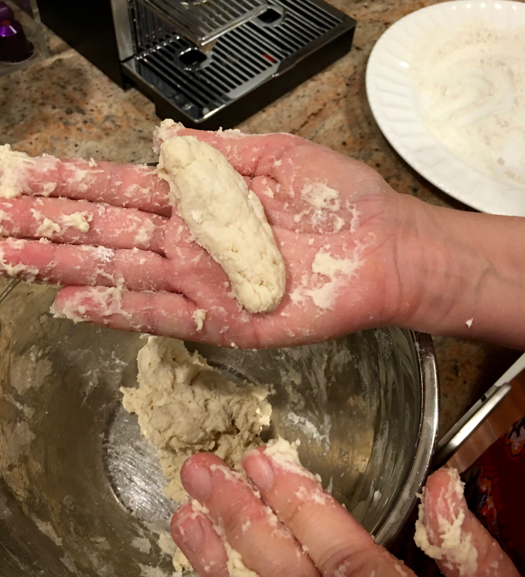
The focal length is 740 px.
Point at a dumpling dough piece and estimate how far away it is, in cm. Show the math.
Position in the image: (224, 219)
Endpoints: (174, 136), (277, 304)
Size in the image = √((277 - 174)² + (304 - 136)²) = 197 px
Actual size ≈ 8.3 cm
Distance = focal length × actual size / size in the image = 740 × 8.3 / 197 = 31.2 cm
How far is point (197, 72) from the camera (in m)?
0.438
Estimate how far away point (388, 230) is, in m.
0.324
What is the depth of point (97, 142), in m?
0.459
